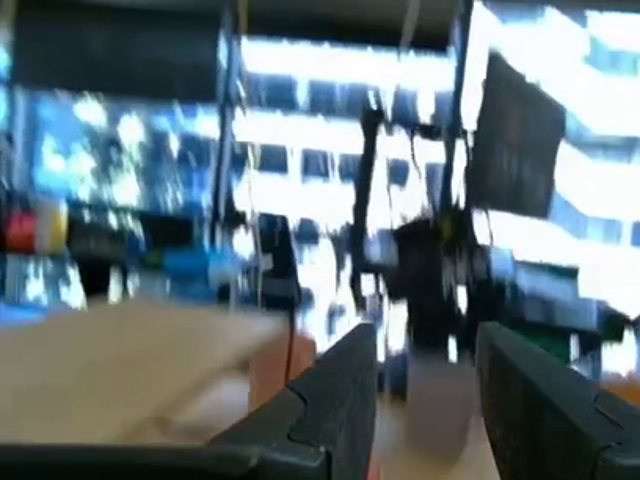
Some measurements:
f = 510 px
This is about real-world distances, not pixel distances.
distance between the spot at (228, 350) and the spot at (200, 168): 10.0 feet.
depth of the spot at (0, 151): 7.9 feet.
the spot at (204, 360) range from camera: 1.3 feet.
sensor-to-spot at (200, 168) distance: 11.0 feet.
the spot at (69, 112) vs the spot at (207, 408) nearer camera: The spot at (207, 408).
nearer the camera, the spot at (228, 350) or the spot at (7, 68): The spot at (228, 350).
